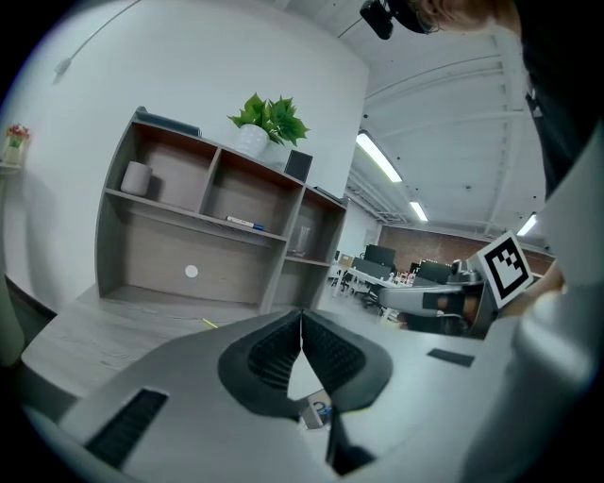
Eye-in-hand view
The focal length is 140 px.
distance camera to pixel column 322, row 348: 0.080 m
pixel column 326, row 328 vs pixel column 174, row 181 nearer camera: pixel column 326, row 328
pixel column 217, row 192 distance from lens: 0.473 m
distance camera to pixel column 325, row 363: 0.076 m
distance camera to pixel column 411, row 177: 2.343 m
